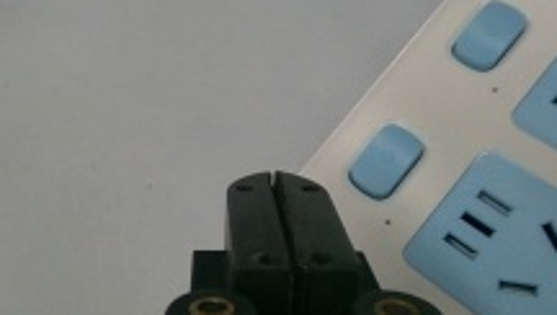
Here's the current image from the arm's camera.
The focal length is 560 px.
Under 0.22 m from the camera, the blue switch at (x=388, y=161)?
Yes

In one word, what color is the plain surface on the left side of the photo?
Gray

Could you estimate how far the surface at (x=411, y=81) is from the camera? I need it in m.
0.147

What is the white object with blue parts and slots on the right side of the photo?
It is a power strip with switches and sockets.

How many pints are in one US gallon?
Eight pints

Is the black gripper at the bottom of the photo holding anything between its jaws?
No, its jaws are closed and nothing can be seen between them.

